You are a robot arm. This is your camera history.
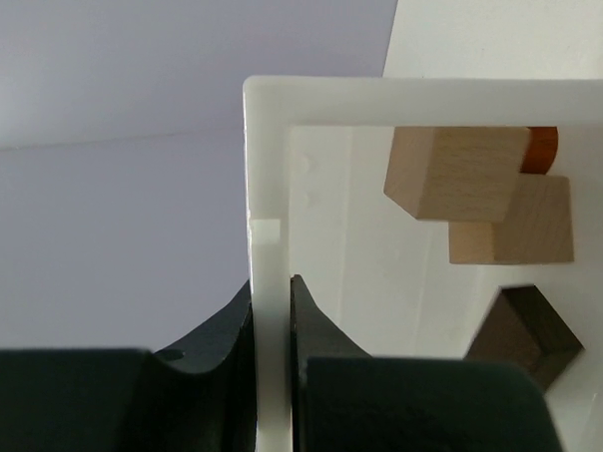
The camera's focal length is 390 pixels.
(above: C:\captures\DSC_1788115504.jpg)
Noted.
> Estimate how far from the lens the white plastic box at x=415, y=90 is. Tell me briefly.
Approximately 8.9 centimeters.
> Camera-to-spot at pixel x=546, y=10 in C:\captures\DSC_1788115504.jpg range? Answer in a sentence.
It's roughly 20.6 centimeters from the lens.
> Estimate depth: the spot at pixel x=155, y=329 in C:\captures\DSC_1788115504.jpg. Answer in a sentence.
The spot at pixel x=155, y=329 in C:\captures\DSC_1788115504.jpg sits about 64.7 centimeters away.
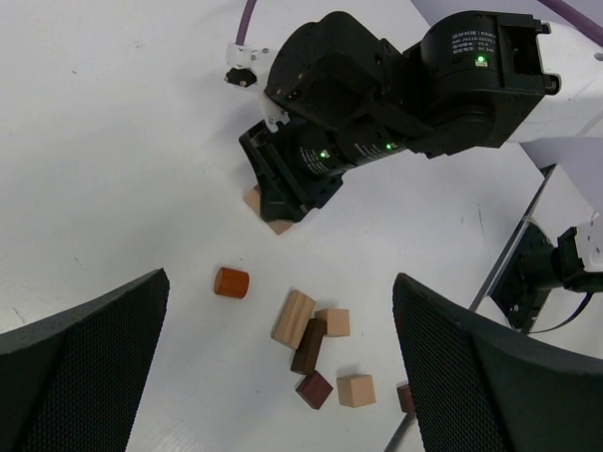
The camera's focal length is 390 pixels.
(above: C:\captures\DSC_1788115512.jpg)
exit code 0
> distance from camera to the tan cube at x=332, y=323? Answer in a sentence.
I'd estimate 43.9 centimeters.
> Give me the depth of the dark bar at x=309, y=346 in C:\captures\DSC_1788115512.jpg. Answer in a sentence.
It's 42.1 centimeters away.
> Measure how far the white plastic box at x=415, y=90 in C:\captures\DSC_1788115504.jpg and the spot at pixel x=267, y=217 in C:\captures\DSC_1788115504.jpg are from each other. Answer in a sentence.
I get 4.5 centimeters.
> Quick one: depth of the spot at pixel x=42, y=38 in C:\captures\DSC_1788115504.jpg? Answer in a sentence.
I'd estimate 55.9 centimeters.
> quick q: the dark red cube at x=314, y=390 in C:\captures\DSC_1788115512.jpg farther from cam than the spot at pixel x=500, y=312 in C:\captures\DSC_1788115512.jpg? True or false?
False.
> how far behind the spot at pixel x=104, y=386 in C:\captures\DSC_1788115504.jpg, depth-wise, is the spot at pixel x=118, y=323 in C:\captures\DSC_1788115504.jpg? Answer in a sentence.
That's about 62.0 centimeters.
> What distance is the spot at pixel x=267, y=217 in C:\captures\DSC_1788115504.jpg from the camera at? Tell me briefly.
Looks like 9.7 centimeters.
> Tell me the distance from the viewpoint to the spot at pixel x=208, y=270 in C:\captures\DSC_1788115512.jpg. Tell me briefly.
42.0 centimeters from the camera.
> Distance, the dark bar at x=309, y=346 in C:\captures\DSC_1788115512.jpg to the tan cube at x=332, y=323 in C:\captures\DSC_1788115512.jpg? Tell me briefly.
Roughly 3.9 centimeters in a straight line.
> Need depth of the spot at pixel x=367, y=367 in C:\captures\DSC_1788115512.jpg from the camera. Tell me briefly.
Around 47.5 centimeters.
